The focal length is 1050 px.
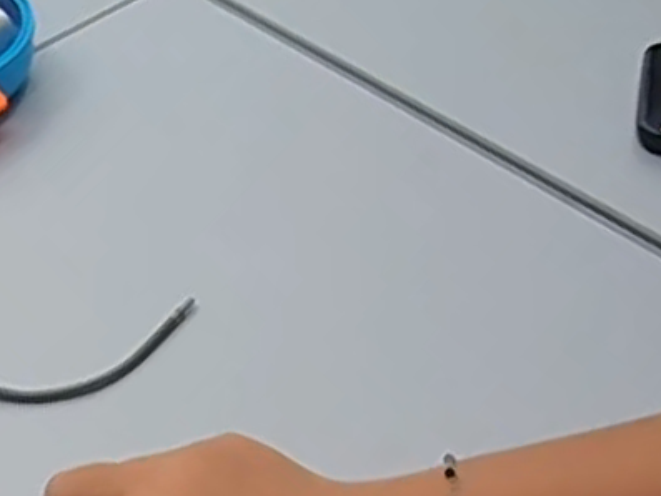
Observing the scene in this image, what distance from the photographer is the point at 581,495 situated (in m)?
0.346

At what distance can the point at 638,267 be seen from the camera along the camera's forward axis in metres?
0.488

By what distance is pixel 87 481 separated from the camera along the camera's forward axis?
1.233ft

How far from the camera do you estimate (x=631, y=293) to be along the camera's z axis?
1.625 feet

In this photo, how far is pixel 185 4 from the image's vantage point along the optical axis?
25.16 inches

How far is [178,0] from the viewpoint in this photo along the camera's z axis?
2.097 feet

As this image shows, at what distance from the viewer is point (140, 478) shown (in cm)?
36.8
